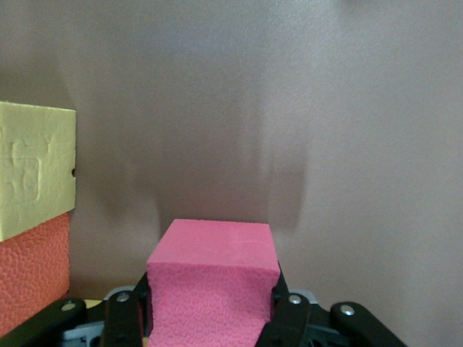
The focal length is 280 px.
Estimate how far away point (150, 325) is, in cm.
12.6
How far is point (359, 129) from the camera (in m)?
0.169
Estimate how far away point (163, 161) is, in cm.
17.5
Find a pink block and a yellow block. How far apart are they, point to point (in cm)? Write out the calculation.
Pink block: pixel (214, 270), depth ≈ 12.3 cm
Yellow block: pixel (37, 134), depth ≈ 14.0 cm
Offset across the image ≈ 11.0 cm
Depth offset = 14.0 - 12.3 = 1.7 cm
Total distance = √(offset across the image² + depth offset²) = √(11.0² + 1.7²) = 11.1 cm
